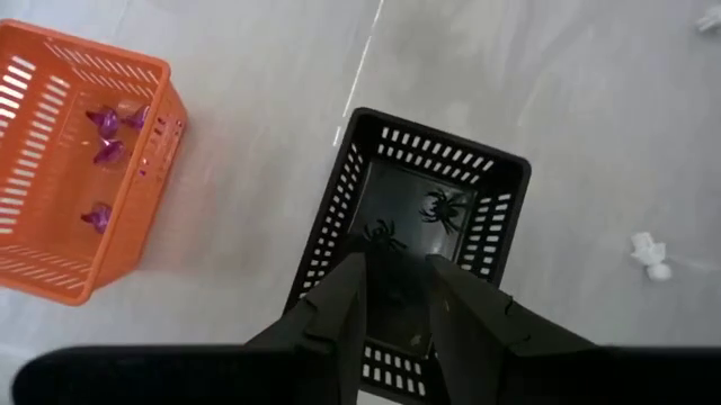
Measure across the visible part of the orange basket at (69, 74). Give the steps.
Real span ≈ 15.0 cm
Opposite edges: (93, 42), (93, 290)
Span in pixels = 290 - 42 = 248 px
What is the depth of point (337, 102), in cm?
27.6
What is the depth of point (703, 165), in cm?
27.1
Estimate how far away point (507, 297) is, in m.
0.076
